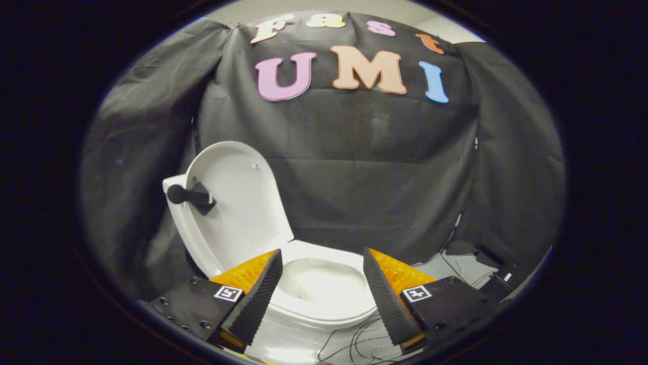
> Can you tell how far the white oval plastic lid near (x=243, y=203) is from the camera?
465 mm.
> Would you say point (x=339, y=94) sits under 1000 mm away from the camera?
Yes.
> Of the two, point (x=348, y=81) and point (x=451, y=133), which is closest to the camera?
Point (x=348, y=81).
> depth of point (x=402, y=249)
807 mm.
